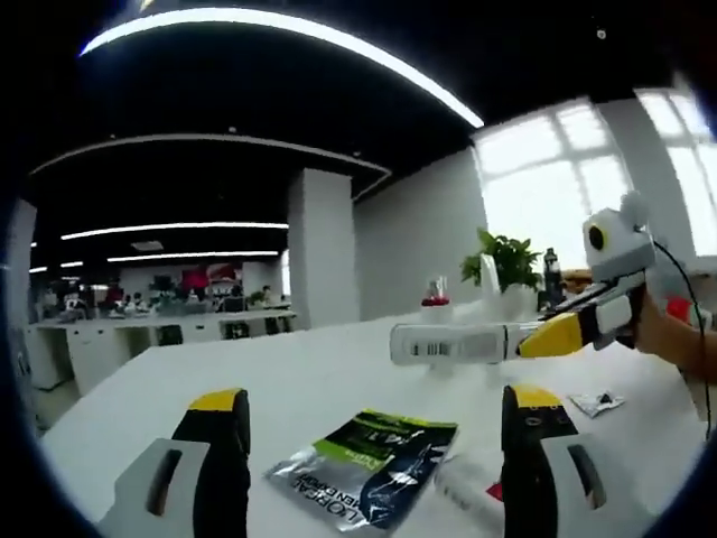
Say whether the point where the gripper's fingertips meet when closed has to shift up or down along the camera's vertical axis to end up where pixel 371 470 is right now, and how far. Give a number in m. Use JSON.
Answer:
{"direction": "down", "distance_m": 0.104}

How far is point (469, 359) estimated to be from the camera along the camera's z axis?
164 millimetres

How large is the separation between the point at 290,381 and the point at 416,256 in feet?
9.64

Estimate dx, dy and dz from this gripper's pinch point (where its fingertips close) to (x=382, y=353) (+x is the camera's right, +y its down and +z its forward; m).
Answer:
(0.031, 0.119, 0.425)

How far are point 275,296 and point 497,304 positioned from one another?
5352mm

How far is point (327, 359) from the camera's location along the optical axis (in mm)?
530

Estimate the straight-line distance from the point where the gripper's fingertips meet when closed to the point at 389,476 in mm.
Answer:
105

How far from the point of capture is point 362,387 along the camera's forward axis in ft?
1.16

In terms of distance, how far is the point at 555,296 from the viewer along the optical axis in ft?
2.18

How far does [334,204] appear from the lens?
2979 millimetres

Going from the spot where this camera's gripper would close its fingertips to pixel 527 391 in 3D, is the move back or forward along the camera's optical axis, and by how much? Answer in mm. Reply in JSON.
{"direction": "back", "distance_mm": 45}

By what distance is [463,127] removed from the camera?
2274 millimetres

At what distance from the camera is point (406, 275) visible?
333.6 cm

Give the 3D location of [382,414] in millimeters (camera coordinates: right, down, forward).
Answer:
(14, 158, 254)

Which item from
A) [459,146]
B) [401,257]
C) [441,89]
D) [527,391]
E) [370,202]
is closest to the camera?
[527,391]

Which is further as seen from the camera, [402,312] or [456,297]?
[402,312]

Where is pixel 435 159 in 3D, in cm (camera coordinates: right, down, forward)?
(85.6, -162.7, 276.0)

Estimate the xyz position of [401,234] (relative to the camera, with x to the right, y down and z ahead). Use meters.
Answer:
(0.451, -0.693, 3.378)

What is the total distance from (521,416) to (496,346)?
4.04 inches

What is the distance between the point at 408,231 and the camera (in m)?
3.27

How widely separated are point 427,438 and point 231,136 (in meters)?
2.83

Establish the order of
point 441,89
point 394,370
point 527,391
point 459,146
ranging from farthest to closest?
point 459,146 > point 441,89 > point 394,370 > point 527,391

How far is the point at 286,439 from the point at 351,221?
3074 millimetres

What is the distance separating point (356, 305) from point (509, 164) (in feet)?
8.22

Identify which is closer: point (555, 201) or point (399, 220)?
point (555, 201)

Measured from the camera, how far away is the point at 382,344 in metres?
0.65

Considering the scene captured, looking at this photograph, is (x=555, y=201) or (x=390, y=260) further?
(x=390, y=260)
